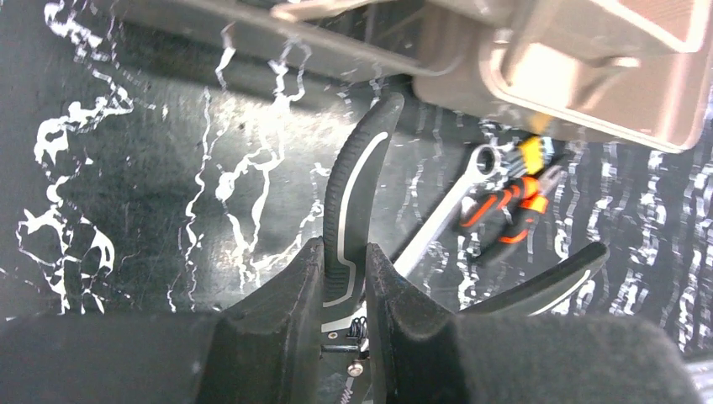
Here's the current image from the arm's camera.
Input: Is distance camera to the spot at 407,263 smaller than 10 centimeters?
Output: no
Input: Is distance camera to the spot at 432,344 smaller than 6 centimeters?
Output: yes
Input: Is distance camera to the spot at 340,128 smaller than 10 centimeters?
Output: no
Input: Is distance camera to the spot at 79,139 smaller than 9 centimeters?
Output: no
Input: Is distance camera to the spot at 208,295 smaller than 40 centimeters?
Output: yes
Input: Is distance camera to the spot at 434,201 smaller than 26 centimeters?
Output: no
